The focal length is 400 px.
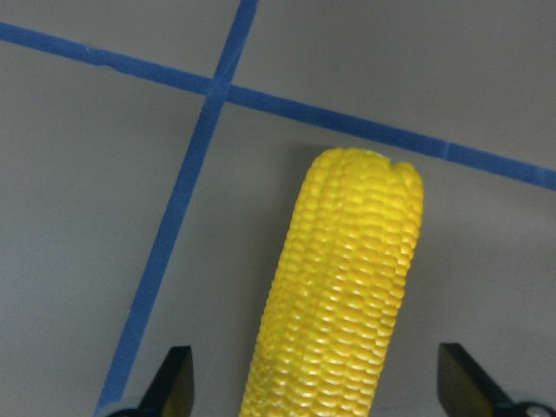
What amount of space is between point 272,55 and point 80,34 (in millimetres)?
104

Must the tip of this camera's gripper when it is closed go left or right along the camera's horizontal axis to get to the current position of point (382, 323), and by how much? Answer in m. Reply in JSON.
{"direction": "right", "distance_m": 0.025}

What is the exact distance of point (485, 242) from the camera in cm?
19.1

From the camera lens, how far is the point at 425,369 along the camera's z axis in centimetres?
18.1

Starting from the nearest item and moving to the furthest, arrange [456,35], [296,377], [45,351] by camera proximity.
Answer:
[296,377]
[45,351]
[456,35]

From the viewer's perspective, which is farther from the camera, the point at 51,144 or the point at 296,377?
the point at 51,144

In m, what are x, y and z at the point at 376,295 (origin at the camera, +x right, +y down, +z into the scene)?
(0.034, 0.032, 0.145)

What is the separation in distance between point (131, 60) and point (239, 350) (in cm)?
15.7

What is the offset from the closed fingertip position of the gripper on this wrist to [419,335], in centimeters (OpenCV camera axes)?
(5.1, 0.0, 2.4)

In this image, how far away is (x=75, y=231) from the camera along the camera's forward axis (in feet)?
0.65

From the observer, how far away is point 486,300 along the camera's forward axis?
0.19 m

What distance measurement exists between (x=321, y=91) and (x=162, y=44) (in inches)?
3.47

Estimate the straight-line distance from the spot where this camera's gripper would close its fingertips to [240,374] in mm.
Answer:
42

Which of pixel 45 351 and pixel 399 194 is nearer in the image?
pixel 399 194

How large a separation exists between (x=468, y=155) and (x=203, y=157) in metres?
0.13

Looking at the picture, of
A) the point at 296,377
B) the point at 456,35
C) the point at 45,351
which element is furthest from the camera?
the point at 456,35

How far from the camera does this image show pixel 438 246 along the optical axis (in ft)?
0.63

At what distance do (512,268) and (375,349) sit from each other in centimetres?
9.0

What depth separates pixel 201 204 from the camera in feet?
0.65

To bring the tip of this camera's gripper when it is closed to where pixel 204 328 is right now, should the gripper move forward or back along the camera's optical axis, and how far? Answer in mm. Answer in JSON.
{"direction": "forward", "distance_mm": 26}

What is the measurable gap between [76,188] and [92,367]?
0.09 metres

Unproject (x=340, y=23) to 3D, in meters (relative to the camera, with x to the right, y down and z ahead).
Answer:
(0.031, -0.097, 0.212)

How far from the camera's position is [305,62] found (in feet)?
0.68

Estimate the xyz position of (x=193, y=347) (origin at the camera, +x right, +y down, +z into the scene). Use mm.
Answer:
(-41, 65, 185)

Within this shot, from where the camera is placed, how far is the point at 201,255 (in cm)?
19.2

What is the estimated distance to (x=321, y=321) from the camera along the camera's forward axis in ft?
0.46

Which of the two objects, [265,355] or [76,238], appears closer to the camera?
[265,355]
